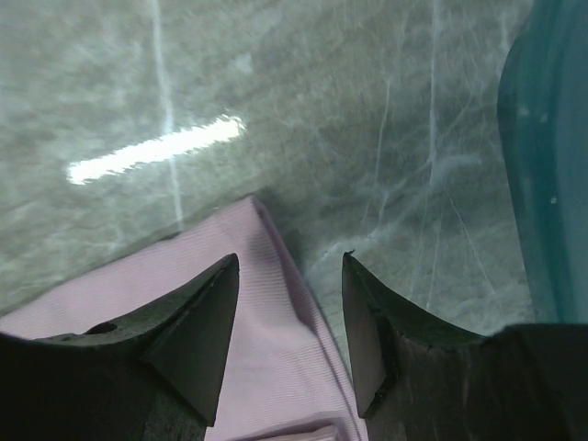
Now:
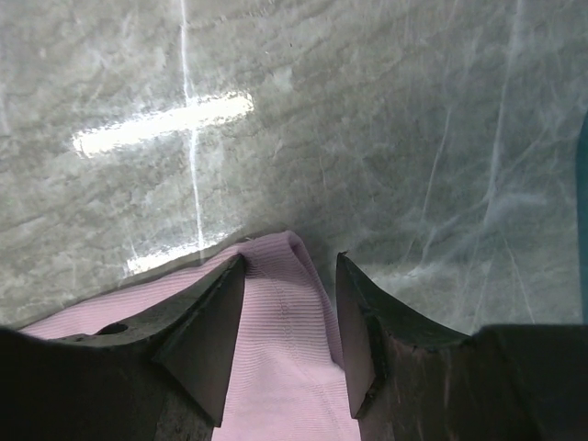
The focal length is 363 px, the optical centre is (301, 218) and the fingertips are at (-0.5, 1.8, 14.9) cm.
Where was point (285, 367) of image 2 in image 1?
[258, 331]
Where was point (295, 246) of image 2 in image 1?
[260, 213]
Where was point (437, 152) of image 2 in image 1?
[382, 121]
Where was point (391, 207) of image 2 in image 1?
[347, 173]
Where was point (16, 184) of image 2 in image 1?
[10, 170]
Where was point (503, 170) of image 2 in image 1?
[441, 134]
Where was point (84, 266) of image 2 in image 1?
[72, 247]
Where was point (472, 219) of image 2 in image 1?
[419, 181]
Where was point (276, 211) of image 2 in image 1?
[245, 183]
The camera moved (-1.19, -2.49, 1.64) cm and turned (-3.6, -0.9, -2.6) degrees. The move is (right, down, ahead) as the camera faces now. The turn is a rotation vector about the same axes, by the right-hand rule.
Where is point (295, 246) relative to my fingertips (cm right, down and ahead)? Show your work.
Match in image 1: (260, 213)
Lens distortion: small
Without the rotation = (260, 213) rotated by (3.6, 0.9, 2.6) degrees = (266, 188)
Parallax in y = 188 - 246 = -58 px
Pixels from centre = 188 - 218 = -30 px
Depth = (focal length · move down - pixels from centre · move ahead) / parallax = (363 · (-2.49) - (-30) · 1.64) / (-58) = (-903.87 - (-49.2)) / (-58) = -854.67 / (-58) = 14.7 cm
Right of the camera = (x - centre x) · depth / focal length = (295 - 301) · 14.7 / 363 = -0.2 cm
Down from the camera = (y - centre y) · depth / focal length = (246 - 218) · 14.7 / 363 = 1.1 cm
Offset = (right, down, depth) - fingertips = (-0.2, 1.1, 14.7) - (-0.5, 1.8, 14.9) = (0.3, -0.7, -0.2) cm
Between the fingers? yes
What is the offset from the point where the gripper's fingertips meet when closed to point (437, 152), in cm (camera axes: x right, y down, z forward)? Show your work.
Match in image 1: (382, 121)
Lens distortion: small
Without the rotation = (382, 121) rotated by (3.6, 0.9, 2.6) degrees = (395, 100)
Parallax in y = 100 - 152 = -52 px
Pixels from centre = 100 - 218 = -118 px
Depth = (focal length · move down - pixels from centre · move ahead) / parallax = (363 · (-2.49) - (-118) · 1.64) / (-52) = (-903.87 - (-193.52)) / (-52) = -710.35 / (-52) = 13.7 cm
Right of the camera = (x - centre x) · depth / focal length = (437 - 301) · 13.7 / 363 = 5.1 cm
Down from the camera = (y - centre y) · depth / focal length = (152 - 218) · 13.7 / 363 = -2.5 cm
Offset = (right, down, depth) - fingertips = (5.1, -2.5, 13.7) - (-0.5, 1.8, 14.9) = (5.6, -4.3, -1.2) cm
Between the fingers? no
